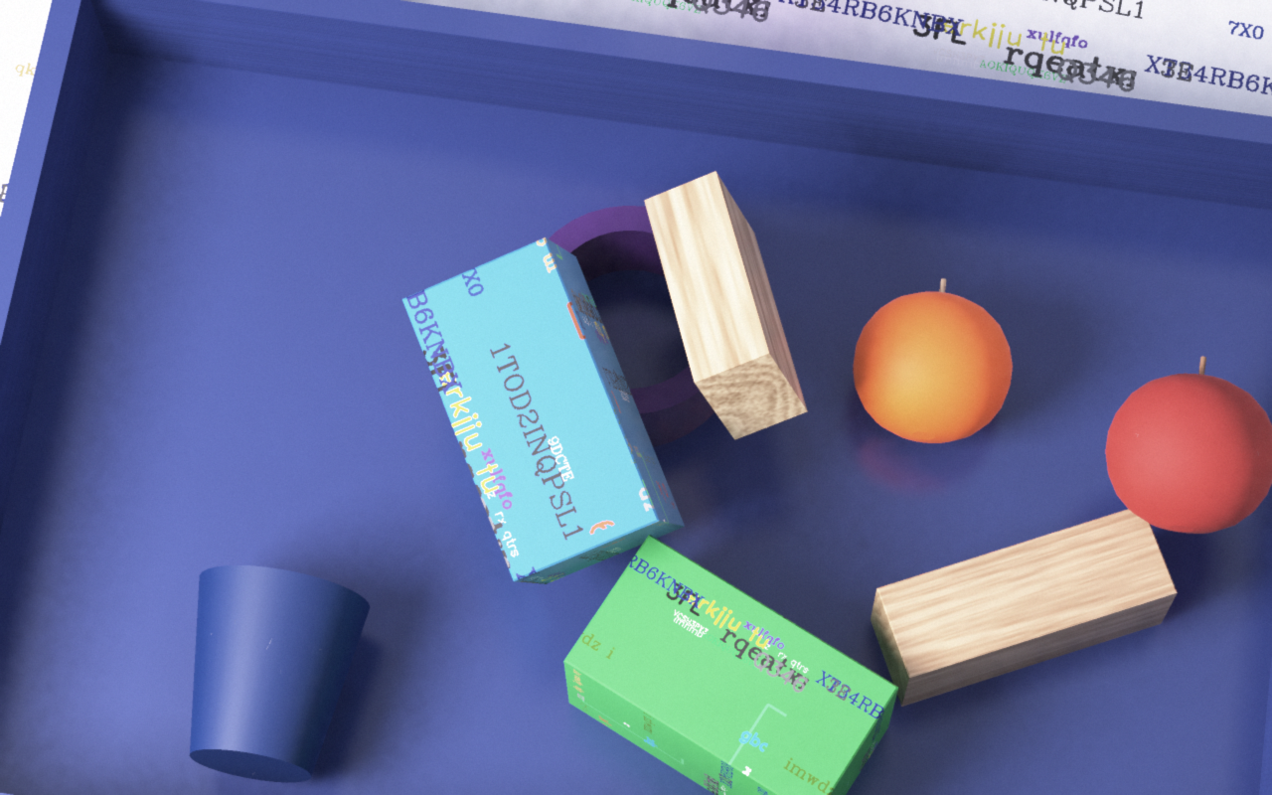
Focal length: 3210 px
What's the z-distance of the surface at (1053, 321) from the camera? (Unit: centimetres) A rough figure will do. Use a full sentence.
The z-distance from the camera to the surface at (1053, 321) is 148 cm.
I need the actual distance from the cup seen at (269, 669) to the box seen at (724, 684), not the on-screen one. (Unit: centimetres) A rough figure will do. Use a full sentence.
The straight-line distance between the cup seen at (269, 669) and the box seen at (724, 684) is 19 cm.
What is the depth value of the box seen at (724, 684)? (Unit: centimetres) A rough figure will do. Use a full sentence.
From the viewpoint of this photo, the box seen at (724, 684) is 135 cm away.
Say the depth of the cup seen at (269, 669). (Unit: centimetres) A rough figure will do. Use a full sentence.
Measured from the camera, the cup seen at (269, 669) is 136 cm away.
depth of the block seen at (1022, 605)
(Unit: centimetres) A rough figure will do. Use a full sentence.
The camera is separated from the block seen at (1022, 605) by 139 cm.
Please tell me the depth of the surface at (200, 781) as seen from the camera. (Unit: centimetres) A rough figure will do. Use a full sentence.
The distance from the camera to the surface at (200, 781) is 142 cm.
